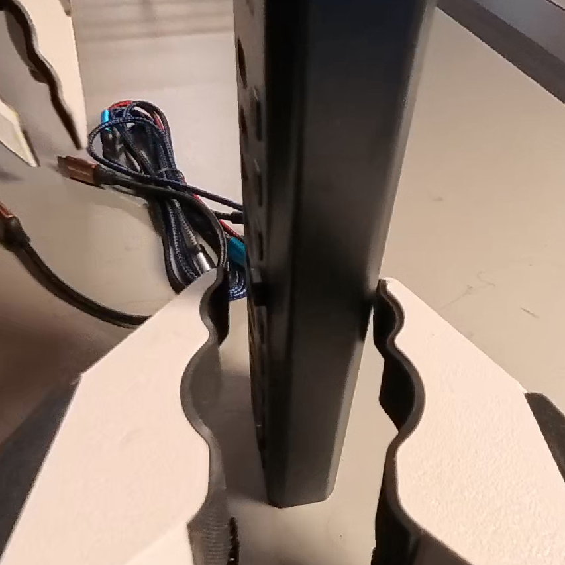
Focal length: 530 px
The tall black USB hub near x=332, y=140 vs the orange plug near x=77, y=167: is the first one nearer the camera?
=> Yes.
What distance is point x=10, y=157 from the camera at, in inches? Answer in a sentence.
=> Its depth is about 13.1 in.
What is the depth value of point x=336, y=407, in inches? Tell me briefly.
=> Maybe 5.5 in.
